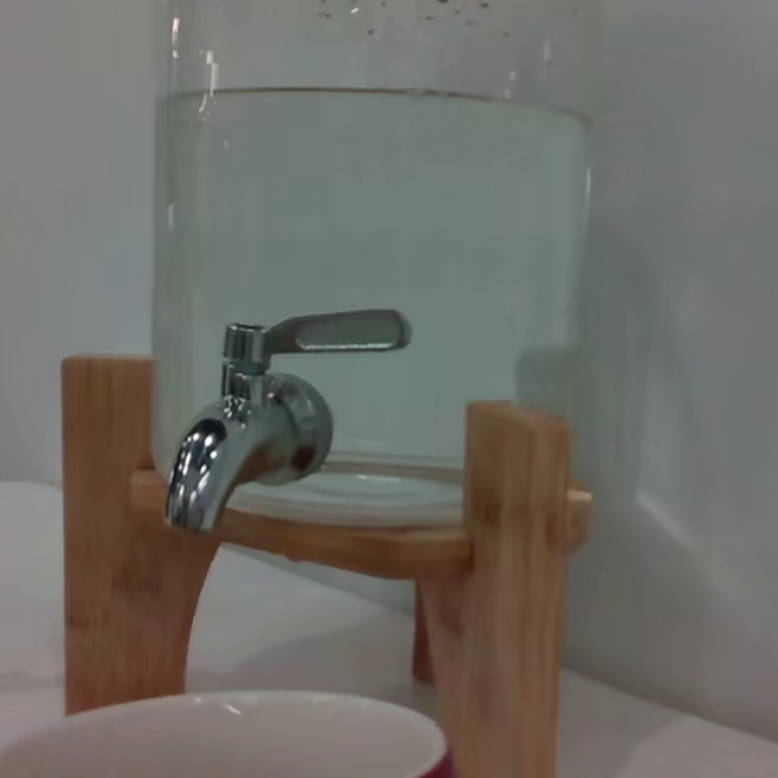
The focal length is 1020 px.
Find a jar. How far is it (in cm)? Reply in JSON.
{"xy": [373, 124], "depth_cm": 30.1}
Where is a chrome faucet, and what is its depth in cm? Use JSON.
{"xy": [268, 431], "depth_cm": 28.9}
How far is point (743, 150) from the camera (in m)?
0.407
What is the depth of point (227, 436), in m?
0.279
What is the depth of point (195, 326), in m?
0.325
